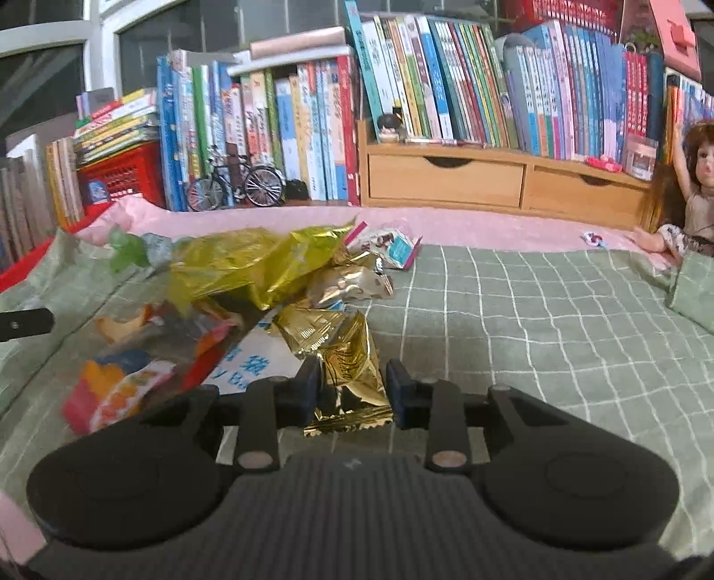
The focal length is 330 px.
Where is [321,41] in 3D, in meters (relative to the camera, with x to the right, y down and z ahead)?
(-0.051, -0.376, 0.412)

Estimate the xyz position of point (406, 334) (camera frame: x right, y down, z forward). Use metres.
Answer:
(0.037, 0.035, 0.228)

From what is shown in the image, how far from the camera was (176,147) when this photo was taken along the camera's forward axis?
480 millimetres

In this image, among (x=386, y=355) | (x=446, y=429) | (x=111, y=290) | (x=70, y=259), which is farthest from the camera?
(x=70, y=259)

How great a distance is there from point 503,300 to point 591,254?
0.170 m

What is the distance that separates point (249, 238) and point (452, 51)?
16.82 inches

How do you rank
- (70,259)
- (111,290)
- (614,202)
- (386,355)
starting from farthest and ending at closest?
(614,202) → (70,259) → (111,290) → (386,355)

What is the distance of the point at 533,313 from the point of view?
0.779ft

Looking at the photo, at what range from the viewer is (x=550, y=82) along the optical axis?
13.91 inches

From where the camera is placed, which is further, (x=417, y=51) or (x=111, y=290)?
(x=417, y=51)

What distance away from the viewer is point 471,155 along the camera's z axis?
1.404ft

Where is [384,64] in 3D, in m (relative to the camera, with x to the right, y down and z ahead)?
(0.048, -0.344, 0.436)

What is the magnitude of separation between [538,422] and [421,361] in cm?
13.8

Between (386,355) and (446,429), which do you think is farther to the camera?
(386,355)

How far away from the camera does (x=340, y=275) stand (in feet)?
0.822

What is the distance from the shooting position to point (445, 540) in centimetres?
3.6

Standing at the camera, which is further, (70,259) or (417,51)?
(417,51)

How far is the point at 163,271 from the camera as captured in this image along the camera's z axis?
1.078 feet

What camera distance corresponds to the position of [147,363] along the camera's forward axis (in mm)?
184

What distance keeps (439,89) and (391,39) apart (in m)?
0.112

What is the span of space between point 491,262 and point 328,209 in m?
0.253

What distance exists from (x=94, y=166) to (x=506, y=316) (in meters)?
0.728

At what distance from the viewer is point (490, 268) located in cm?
30.1
